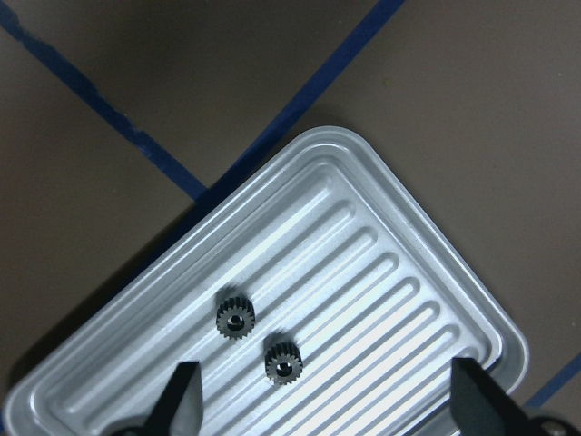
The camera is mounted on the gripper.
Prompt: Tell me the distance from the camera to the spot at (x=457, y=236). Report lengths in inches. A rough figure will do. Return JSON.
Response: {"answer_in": 10}

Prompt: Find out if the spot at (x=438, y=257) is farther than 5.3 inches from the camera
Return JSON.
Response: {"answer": true}

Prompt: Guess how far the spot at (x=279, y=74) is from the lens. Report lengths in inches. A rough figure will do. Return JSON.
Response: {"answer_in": 9}

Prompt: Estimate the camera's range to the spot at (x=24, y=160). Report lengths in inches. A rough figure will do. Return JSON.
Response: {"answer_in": 9}

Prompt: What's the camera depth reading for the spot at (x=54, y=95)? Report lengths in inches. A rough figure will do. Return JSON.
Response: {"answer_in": 9}

